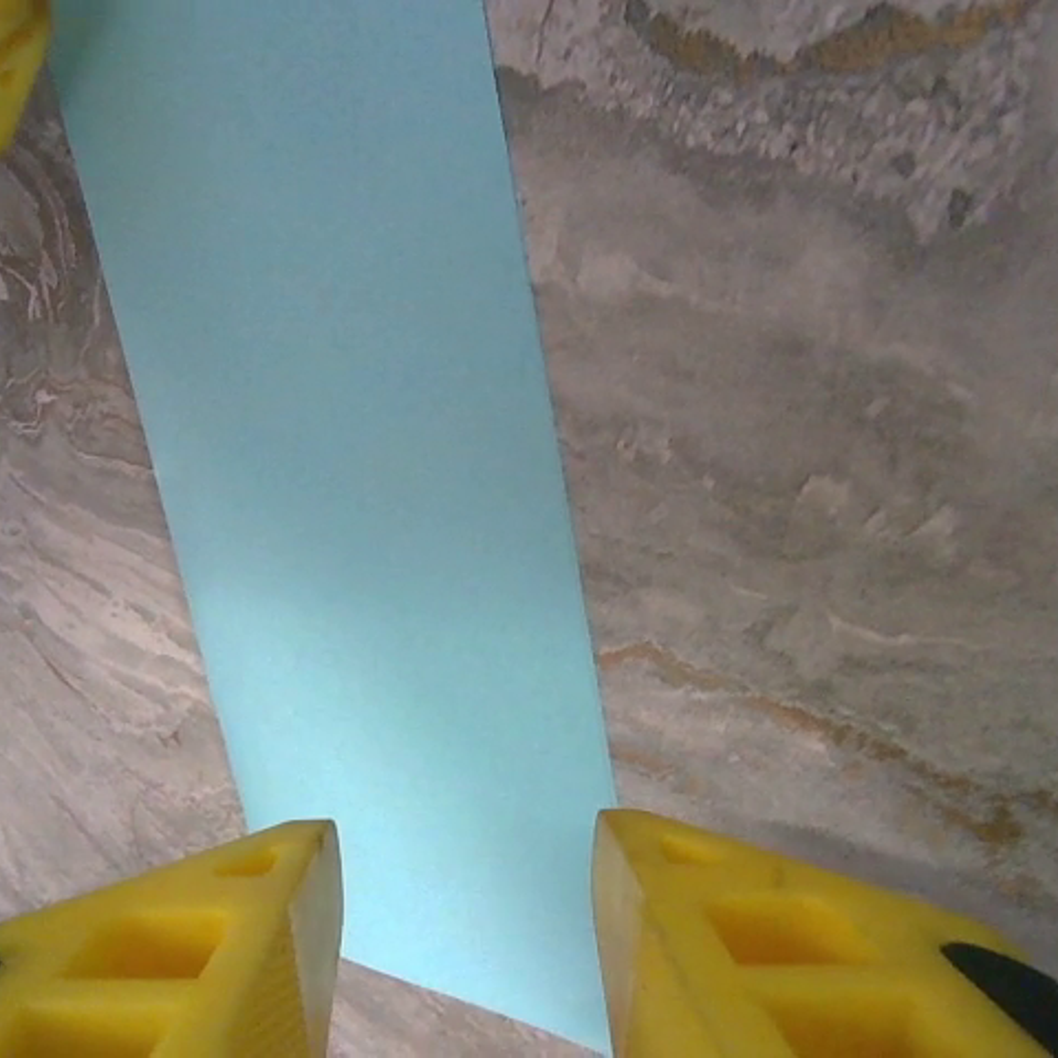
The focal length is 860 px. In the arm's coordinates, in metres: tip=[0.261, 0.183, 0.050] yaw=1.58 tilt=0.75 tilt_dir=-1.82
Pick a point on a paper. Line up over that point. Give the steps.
Paper: at (347, 441)
Spot straight below the gripper: (641, 730)
Offset right in the image ≈ -0.056 m
Offset up in the image ≈ 0.037 m
Image right, in the arm's axes = (cos(yaw), sin(yaw)) = (cos(1.58), sin(1.58)) = (-0.009, 1.000)
Image up, in the arm's axes = (-sin(yaw), cos(yaw)) = (-1.000, -0.009)
Move = offset right × image right + offset up × image up = -0.056 × (-0.009, 1.000) + 0.037 × (-1.000, -0.009) = (-0.036, -0.056) m
Goal = tip + move = (0.261, 0.183) + (-0.036, -0.056) = (0.225, 0.127) m
Distance to move = √((-0.036)² + (-0.056)²) = 0.067 m
Lined up to begin with (within 0.02 m)? 0.067 ≥ 0.02, so no
